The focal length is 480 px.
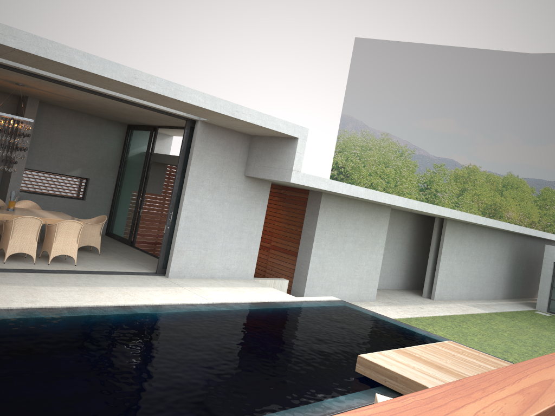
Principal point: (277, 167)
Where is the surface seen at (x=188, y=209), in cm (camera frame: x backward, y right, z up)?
(-985, -182, -85)

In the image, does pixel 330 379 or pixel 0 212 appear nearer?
pixel 330 379

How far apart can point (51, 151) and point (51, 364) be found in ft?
29.3

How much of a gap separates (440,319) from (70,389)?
12.0 m

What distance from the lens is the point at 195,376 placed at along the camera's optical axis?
200 inches

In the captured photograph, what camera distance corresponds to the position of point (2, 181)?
38.3 ft

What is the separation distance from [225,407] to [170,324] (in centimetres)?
243

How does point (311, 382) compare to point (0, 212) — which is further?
point (0, 212)

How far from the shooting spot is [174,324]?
6751 millimetres

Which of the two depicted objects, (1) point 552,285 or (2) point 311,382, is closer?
(2) point 311,382

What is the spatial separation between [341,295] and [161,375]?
9211 millimetres

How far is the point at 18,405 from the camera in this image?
12.7 feet

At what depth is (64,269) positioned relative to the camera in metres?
8.64

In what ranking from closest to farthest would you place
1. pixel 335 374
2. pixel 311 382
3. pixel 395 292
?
pixel 311 382 → pixel 335 374 → pixel 395 292

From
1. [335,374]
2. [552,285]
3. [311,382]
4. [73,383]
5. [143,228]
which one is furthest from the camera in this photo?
[552,285]

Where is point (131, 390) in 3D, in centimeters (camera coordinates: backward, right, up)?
(-448, -137, -209)

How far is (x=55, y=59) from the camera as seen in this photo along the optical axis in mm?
6448

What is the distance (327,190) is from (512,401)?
9601mm

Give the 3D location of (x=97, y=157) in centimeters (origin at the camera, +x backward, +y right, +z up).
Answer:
(-1335, -502, 28)

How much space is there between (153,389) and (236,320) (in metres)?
2.96

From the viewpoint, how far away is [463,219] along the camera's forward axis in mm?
15003

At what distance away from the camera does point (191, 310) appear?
7.60 meters

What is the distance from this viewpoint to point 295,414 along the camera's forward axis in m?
4.62
